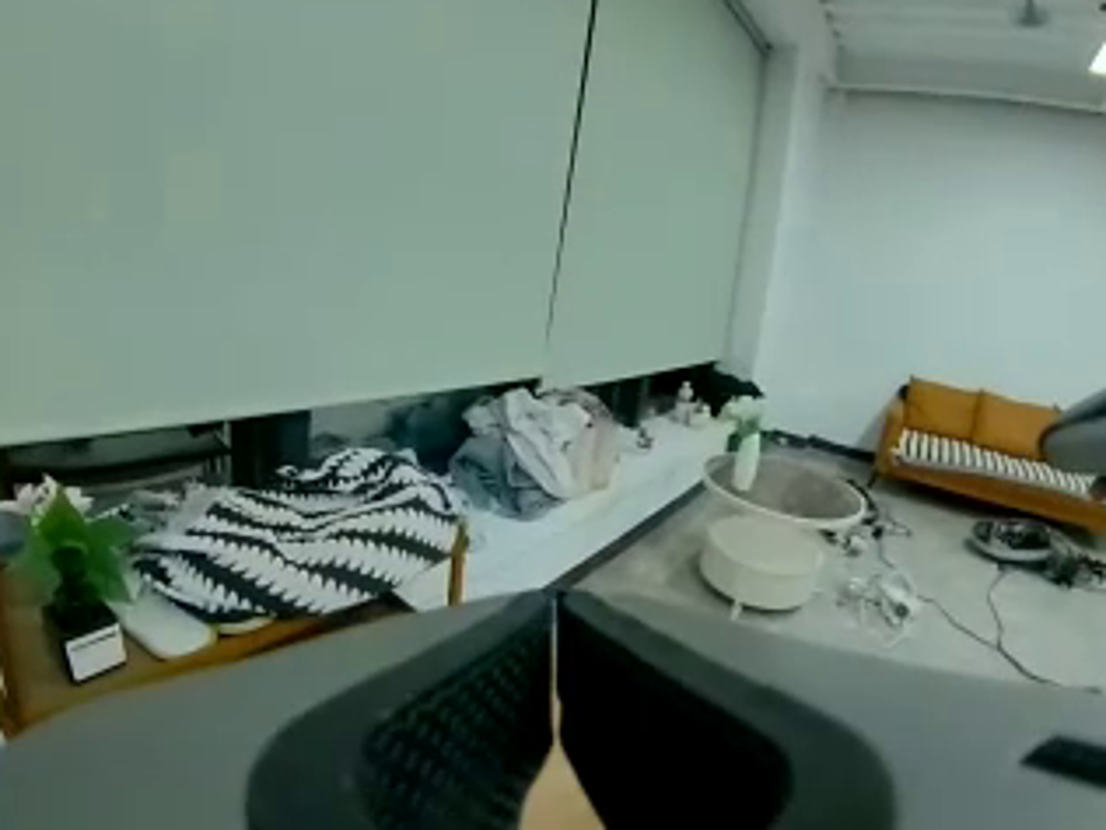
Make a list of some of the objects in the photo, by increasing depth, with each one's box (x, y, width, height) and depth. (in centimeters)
1. black and white striped cloth: [130, 448, 328, 175], 65.1 cm
2. gray crumpled cloth: [448, 431, 112, 87], 154.7 cm
3. white round stool: [700, 515, 126, 98], 173.1 cm
4. white round basket: [704, 452, 164, 84], 181.9 cm
5. black and white striped cloth: [900, 431, 192, 66], 284.1 cm

